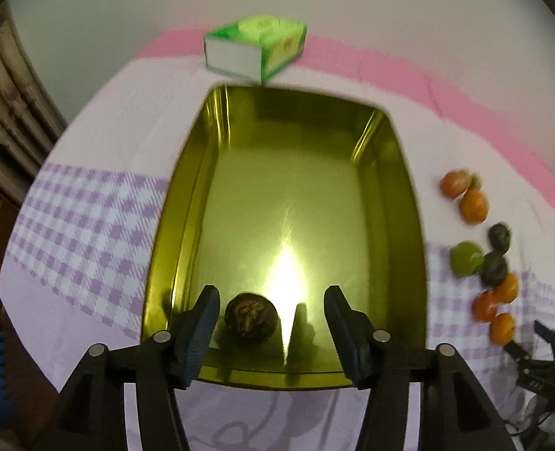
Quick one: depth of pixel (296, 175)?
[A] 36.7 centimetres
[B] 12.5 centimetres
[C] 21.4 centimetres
C
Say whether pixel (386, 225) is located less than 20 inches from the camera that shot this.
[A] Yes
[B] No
A
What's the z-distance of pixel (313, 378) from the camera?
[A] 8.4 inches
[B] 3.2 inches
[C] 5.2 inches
C
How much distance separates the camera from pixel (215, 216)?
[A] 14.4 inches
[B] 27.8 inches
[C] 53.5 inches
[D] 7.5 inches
D
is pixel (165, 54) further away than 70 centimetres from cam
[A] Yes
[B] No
B
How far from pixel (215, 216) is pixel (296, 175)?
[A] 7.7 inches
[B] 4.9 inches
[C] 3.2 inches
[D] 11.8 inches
C
